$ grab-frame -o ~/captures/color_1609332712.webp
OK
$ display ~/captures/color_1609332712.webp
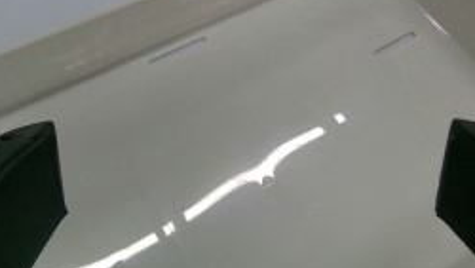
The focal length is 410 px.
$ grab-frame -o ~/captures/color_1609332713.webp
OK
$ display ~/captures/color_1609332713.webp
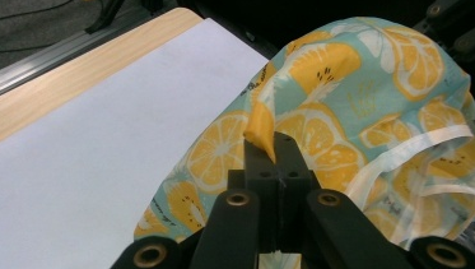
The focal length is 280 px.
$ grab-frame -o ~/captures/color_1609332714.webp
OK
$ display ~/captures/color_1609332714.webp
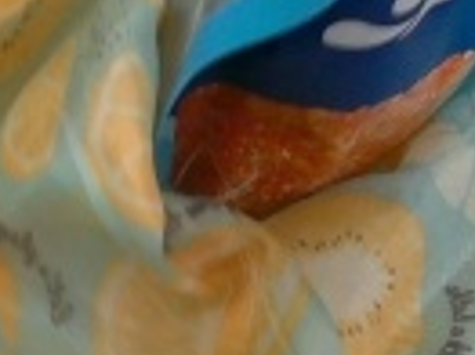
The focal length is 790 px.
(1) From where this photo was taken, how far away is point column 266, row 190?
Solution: It's roughly 16.4 centimetres from the lens.
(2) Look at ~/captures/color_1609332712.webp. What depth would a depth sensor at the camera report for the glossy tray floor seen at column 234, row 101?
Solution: The glossy tray floor seen at column 234, row 101 sits about 21.6 centimetres away.
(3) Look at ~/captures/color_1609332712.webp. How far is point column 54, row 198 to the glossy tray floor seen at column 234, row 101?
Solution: About 13.9 centimetres, straight-line.
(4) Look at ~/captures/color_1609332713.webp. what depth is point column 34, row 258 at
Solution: It's roughly 27.0 centimetres from the lens.
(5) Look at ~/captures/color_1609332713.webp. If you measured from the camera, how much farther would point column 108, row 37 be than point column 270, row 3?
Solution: 25.1 centimetres farther.
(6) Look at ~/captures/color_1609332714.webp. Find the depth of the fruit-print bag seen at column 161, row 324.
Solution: About 13.6 centimetres.
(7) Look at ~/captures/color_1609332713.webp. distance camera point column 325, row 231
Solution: Approximately 6.1 centimetres.
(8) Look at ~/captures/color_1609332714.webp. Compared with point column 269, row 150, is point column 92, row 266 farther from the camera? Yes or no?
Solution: no
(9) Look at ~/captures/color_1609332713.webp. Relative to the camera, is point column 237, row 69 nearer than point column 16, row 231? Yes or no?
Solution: no
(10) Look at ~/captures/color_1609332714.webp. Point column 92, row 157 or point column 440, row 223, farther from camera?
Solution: Point column 440, row 223 is further.
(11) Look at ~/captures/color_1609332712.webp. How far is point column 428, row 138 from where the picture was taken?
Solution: 22.7 centimetres or so.
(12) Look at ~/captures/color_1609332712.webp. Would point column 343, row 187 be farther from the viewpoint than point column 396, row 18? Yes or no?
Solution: no
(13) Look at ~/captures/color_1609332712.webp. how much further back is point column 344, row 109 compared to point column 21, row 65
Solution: It's 4.2 centimetres deeper.
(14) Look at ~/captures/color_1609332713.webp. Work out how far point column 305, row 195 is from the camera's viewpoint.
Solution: Its depth is about 8.0 centimetres.
